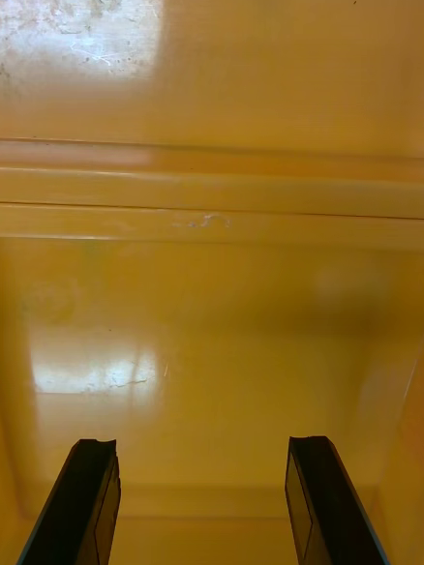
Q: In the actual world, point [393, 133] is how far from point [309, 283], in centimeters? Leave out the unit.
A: 9.9
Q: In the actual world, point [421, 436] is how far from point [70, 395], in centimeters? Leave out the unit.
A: 25.1
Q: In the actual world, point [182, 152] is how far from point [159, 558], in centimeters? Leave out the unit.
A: 30.4
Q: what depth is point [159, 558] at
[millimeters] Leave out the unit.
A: 300
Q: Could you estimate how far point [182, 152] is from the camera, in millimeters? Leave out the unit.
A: 204
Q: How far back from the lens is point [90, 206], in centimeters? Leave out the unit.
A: 15.5
